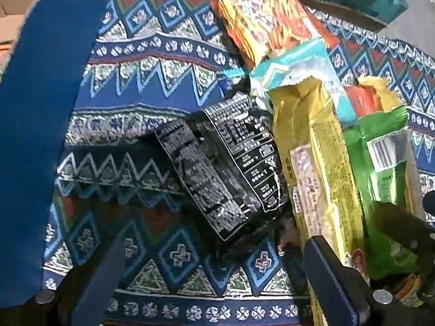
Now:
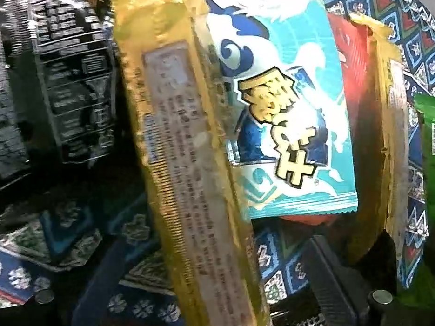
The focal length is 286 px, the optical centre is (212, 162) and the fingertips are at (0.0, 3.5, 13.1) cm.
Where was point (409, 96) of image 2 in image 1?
[410, 124]
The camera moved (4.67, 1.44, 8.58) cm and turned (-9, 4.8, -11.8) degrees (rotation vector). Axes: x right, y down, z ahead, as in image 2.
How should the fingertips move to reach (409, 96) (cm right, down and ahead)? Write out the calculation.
In image 1: (410, 124)
Lens distortion: too large to triangulate
Depth by eye: about 20.3 cm
Right of the camera: about 17.3 cm
Down from the camera: about -5.8 cm
From the fingertips = (right, down, depth) - fingertips = (17.3, -5.8, 20.3) - (0.0, 3.5, 13.1) = (17.3, -9.3, 7.2) cm
Between the fingers? no
